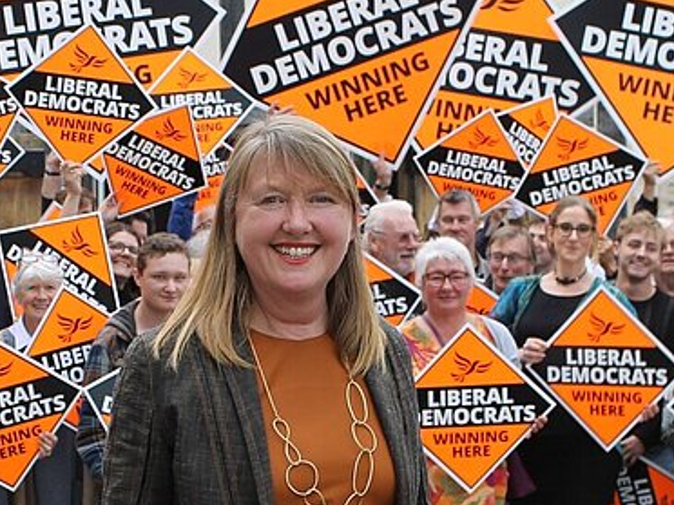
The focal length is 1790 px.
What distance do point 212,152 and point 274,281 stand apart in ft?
19.4

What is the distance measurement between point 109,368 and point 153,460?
3721mm

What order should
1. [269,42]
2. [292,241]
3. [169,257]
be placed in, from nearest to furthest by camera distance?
[292,241], [169,257], [269,42]

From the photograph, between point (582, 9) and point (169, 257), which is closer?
point (169, 257)

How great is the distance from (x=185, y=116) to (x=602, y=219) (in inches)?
81.2

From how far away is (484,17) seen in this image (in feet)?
29.7

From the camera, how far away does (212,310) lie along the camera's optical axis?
2944mm

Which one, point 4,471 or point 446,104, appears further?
point 446,104

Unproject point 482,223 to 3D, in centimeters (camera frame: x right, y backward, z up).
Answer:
(79, -968, 16)

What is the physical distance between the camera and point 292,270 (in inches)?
115

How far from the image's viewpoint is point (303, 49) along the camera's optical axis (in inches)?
308

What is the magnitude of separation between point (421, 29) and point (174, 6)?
1.22 meters

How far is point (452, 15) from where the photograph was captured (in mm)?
7856

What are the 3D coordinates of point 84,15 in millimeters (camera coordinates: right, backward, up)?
(-1158, -8187, 1088)

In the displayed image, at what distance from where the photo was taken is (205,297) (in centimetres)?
296

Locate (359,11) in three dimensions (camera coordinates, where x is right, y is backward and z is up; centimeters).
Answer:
(10, -787, 106)

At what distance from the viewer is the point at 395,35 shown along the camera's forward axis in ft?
25.8

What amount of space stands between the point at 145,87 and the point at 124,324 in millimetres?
2040

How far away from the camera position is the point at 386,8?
7892mm

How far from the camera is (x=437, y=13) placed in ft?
25.8

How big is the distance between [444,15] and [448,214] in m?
0.88

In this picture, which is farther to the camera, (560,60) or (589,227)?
(560,60)

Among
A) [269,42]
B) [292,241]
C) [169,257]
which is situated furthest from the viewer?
[269,42]
